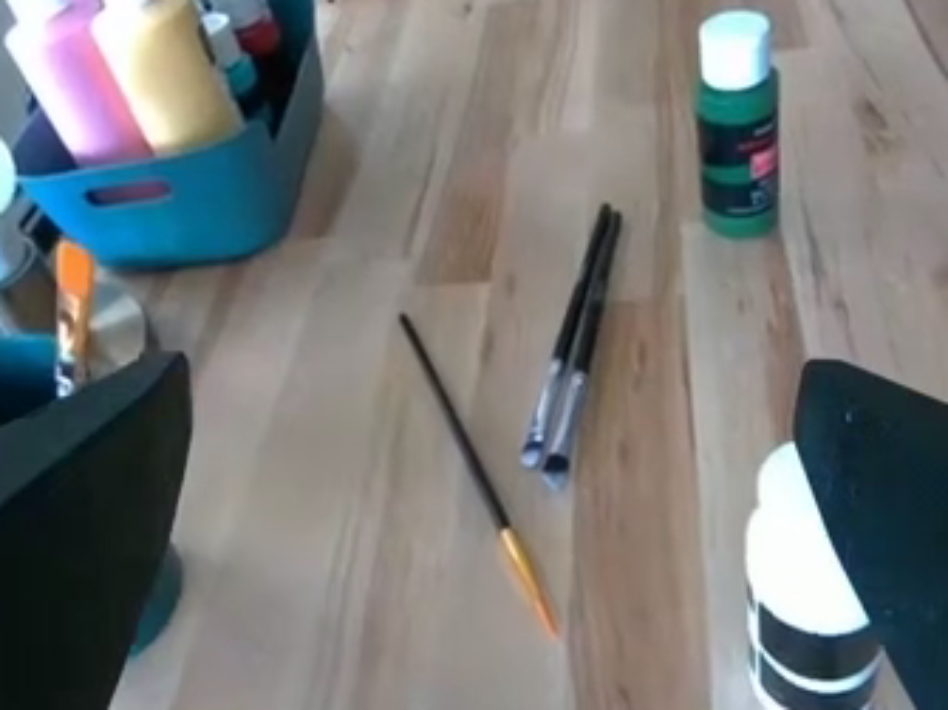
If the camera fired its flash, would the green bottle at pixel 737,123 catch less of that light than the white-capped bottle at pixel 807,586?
yes

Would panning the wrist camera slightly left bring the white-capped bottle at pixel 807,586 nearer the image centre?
no

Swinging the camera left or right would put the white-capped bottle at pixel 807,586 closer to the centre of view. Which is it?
right

